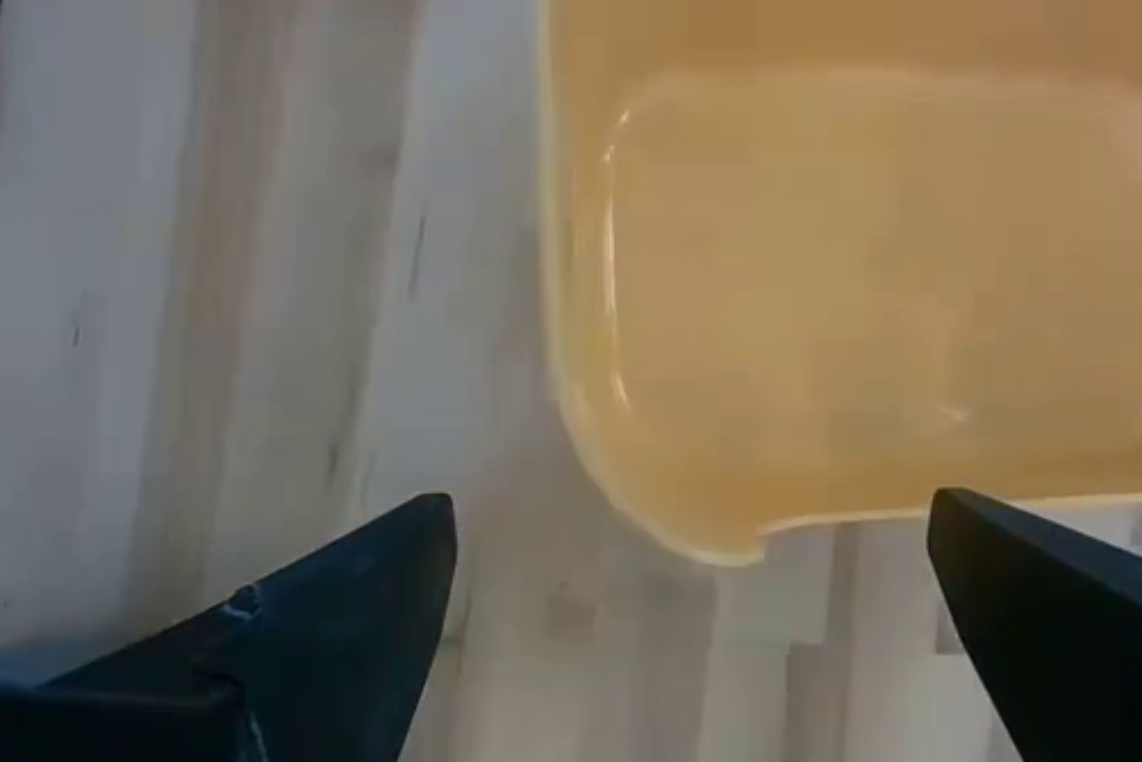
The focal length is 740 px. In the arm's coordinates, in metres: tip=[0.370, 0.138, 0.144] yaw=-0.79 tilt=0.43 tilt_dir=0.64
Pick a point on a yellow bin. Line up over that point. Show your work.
Yellow bin: at (961, 230)
Where the gripper would land: (641, 486)
Offset right in the picture ≈ 0.125 m
Offset up in the picture ≈ 0.097 m
Picture right, in the arm's axes = (cos(yaw), sin(yaw)) = (cos(-0.79), sin(-0.79)) = (0.704, -0.710)
Picture up, in the arm's axes = (-sin(yaw), cos(yaw)) = (0.710, 0.704)
Move = offset right × picture right + offset up × picture up = 0.125 × (0.704, -0.710) + 0.097 × (0.710, 0.704) = (0.157, -0.020) m
New position = tip + move = (0.370, 0.138) + (0.157, -0.020) = (0.527, 0.118) m
Length of the move = √(0.157² + (-0.020)²) = 0.158 m
Lined up before moving (within 0.02 m)? 0.158 ≥ 0.02, so no
